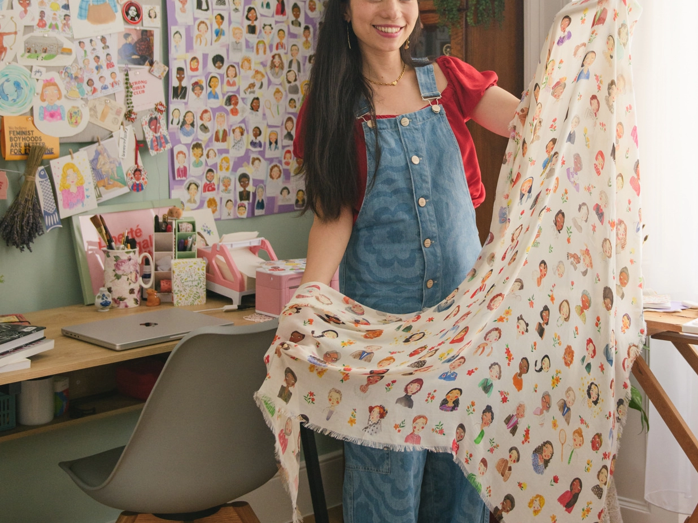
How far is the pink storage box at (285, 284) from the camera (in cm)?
251.2
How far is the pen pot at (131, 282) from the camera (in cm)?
253.7
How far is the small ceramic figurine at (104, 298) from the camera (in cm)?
252.9
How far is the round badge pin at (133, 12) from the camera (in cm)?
277.0
